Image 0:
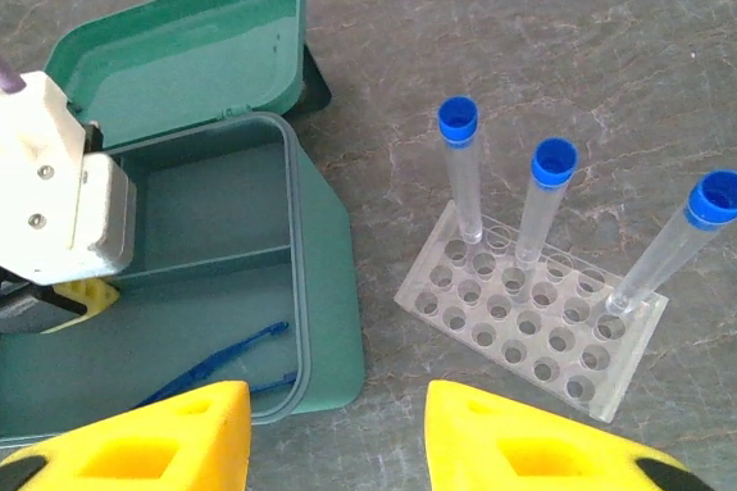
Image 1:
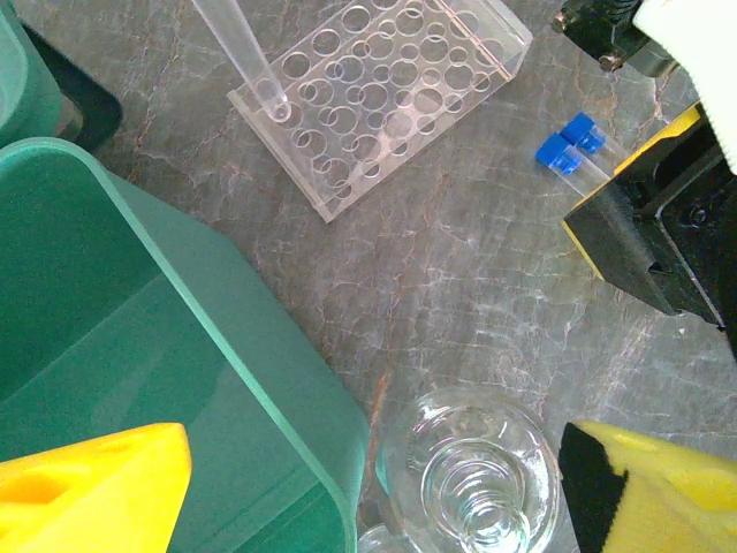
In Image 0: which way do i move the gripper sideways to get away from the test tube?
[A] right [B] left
B
